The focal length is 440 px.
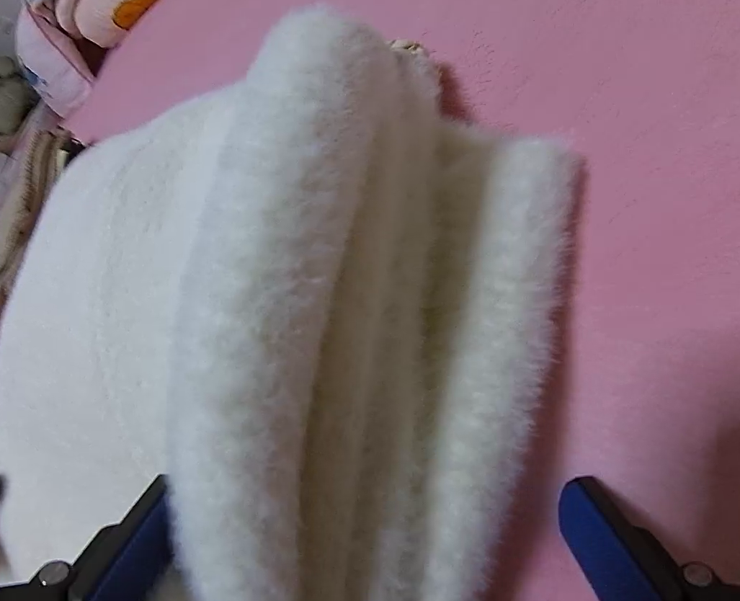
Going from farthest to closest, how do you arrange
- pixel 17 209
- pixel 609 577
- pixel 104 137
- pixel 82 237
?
pixel 104 137 → pixel 17 209 → pixel 82 237 → pixel 609 577

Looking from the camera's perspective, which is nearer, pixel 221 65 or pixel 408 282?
pixel 408 282

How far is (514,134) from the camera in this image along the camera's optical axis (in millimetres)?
121

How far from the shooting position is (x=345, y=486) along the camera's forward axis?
3.29 inches

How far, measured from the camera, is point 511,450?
90 mm

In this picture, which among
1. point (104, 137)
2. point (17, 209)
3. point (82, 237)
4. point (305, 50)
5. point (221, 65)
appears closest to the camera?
point (305, 50)

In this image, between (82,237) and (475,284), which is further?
(82,237)

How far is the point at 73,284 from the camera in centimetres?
17.5

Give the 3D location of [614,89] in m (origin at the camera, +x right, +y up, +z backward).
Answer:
(0.071, 0.064, -0.105)

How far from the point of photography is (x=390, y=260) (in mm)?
98

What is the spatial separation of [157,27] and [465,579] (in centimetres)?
88.9

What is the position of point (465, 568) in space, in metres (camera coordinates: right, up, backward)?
(0.021, -0.059, -0.083)

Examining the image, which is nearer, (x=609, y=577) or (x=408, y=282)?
(x=609, y=577)

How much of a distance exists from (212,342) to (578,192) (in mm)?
94

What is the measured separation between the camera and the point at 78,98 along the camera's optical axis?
3.095 feet

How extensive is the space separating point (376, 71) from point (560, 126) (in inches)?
2.17

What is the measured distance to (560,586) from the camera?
74 millimetres

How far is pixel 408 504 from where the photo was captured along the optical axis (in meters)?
0.088

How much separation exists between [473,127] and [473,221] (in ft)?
0.133

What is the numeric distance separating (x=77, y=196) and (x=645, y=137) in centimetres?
26.3

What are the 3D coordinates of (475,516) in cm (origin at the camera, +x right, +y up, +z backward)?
(2.3, -4.6, -8.6)

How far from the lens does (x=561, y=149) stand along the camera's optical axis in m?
0.109

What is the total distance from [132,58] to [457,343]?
2.804ft
